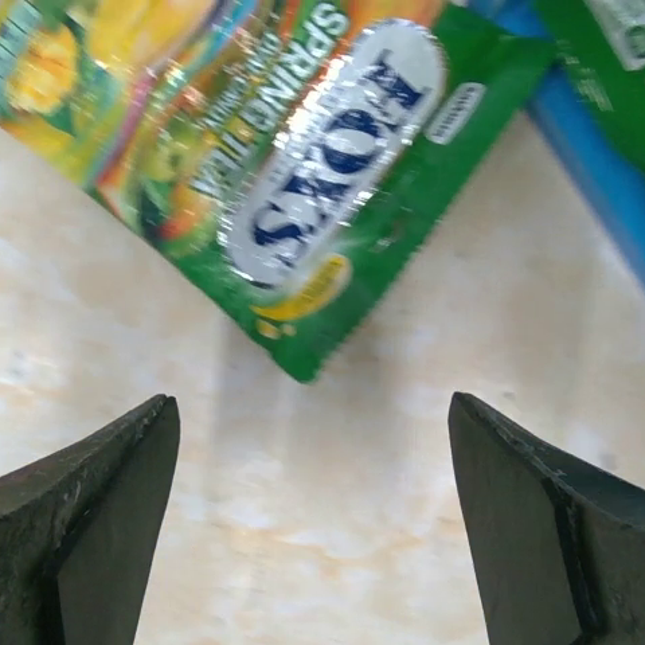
Is the green candy bag at column 298, row 151 left or right of the gripper, and by how much? (Unit: millimeters)
6 millimetres to the left
how far is the green candy bag at column 298, row 151 in front of gripper along the direction its pointing
(Unit: millimeters)
~88 millimetres
